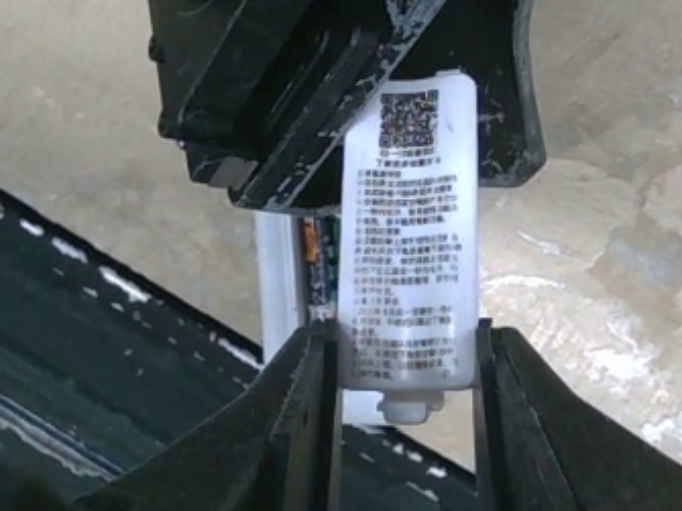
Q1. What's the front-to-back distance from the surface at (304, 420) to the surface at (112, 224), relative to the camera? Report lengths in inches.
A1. Approximately 7.6 inches.

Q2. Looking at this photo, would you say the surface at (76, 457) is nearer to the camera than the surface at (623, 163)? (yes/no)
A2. No.

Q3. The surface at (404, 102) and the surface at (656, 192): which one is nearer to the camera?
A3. The surface at (404, 102).

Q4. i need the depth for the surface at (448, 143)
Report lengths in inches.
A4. Approximately 5.7 inches.

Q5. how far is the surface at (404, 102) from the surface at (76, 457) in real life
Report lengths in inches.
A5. Approximately 8.1 inches.

